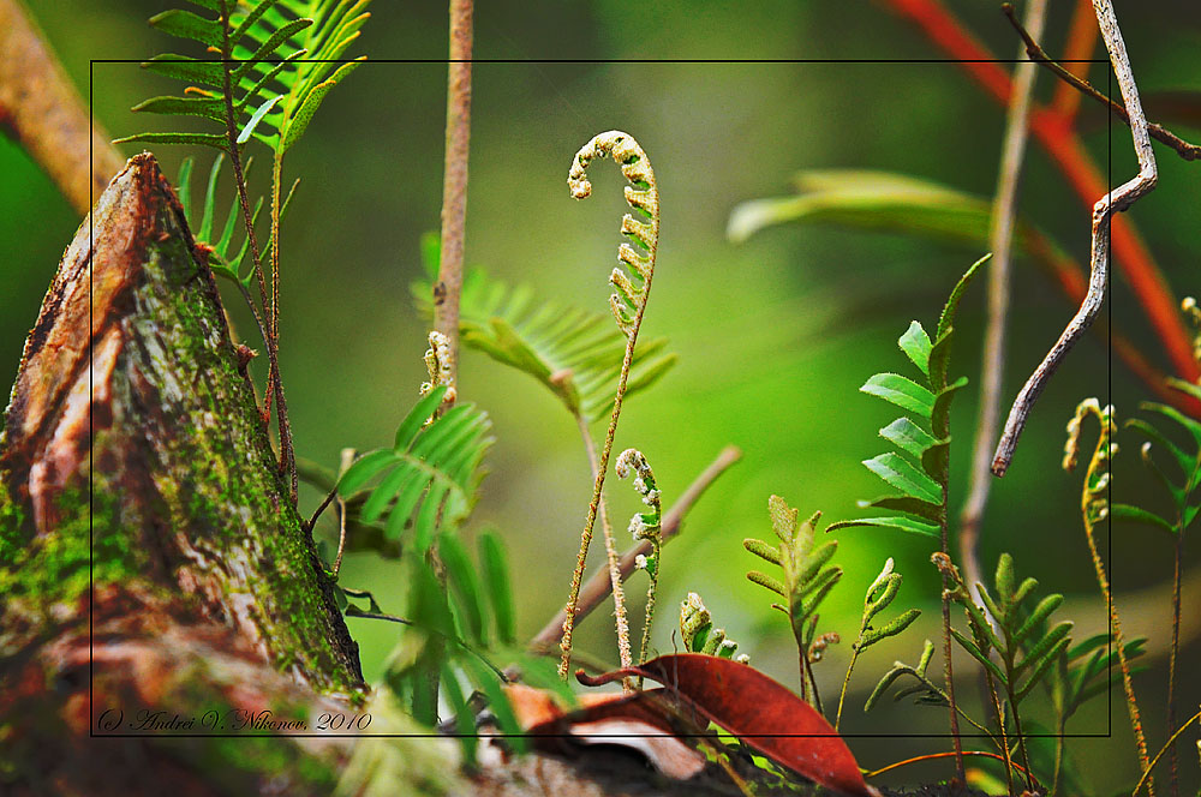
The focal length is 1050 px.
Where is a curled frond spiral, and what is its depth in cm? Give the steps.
Position in the image: (629, 226)
Edges: (613, 130), (634, 334)
Size in the image = √((634 - 613)² + (334 - 130)²) = 205 px
Actual size ≈ 4.0 cm
Depth = focal length × actual size / size in the image = 1050 × 4.0 / 205 = 20.5 cm
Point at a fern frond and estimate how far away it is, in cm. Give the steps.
Position in the image: (918, 427)
Edges: (898, 528), (975, 262)
Size in the image = √((975 - 898)² + (528 - 262)²) = 277 px
Actual size ≈ 5.2 cm
Depth = focal length × actual size / size in the image = 1050 × 5.2 / 277 = 19.7 cm
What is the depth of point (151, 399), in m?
0.18
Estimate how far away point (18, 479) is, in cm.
17.9
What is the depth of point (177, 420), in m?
0.18
